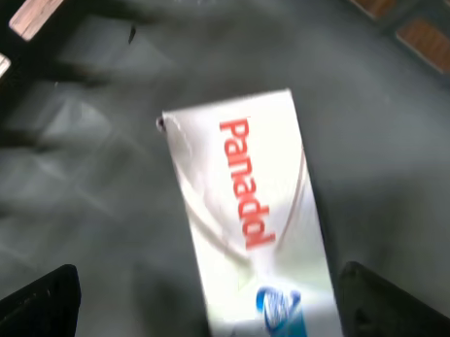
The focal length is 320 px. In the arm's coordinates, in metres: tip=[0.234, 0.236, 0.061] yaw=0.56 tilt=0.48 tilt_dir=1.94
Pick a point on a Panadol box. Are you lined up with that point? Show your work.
Panadol box: pixel (252, 217)
Going straight down, the gripper lands at: (199, 247)
Error right in the picture ≈ 0.023 m
Error up in the picture ≈ 0.014 m
Picture right, in the arm's axes = (cos(yaw), sin(yaw)) = (cos(0.56), sin(0.56)) = (0.847, 0.531)
Picture up, in the arm's axes = (-sin(yaw), cos(yaw)) = (-0.531, 0.847)
Move = error right * picture right + error up * picture up = 0.023 * (0.847, 0.531) + 0.014 * (-0.531, 0.847) = (0.012, 0.024) m
Target = tip + move = (0.234, 0.236) + (0.012, 0.024) = (0.246, 0.260) m
Length of the move = sqrt(0.012^2 + 0.024^2) = 0.027 m
Lined up (within 0.02 m)? 0.027 >= 0.02, so no
